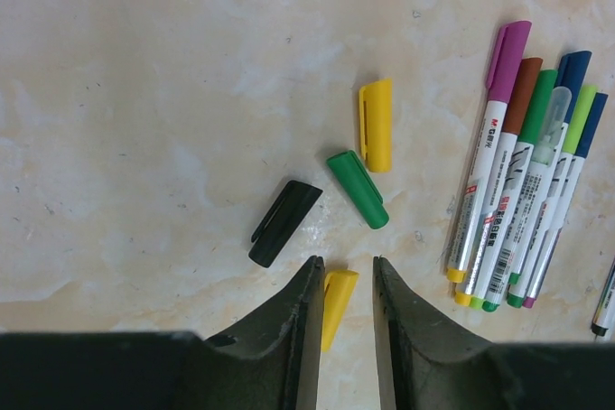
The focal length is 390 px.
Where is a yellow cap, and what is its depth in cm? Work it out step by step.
Position in the image: (377, 90)
Edge pixels: (374, 172), (375, 81)
Size in pixels = sqrt((375 - 374)**2 + (172 - 81)**2) = 91 px
Physical size ~ 4.0 cm
Distance from the camera = focal length * physical size / size in pixels = 390 * 4.0 / 91 = 17.1 cm
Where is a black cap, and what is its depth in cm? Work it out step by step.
Position in the image: (300, 194)
Edge pixels: (253, 259), (307, 184)
Size in pixels = sqrt((307 - 253)**2 + (259 - 184)**2) = 92 px
Physical size ~ 4.0 cm
Distance from the camera = focal length * physical size / size in pixels = 390 * 4.0 / 92 = 17.0 cm
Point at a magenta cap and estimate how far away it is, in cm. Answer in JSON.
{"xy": [515, 31], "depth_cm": 19.7}
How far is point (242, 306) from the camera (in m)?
0.178
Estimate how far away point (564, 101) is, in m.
0.217
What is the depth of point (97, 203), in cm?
14.5
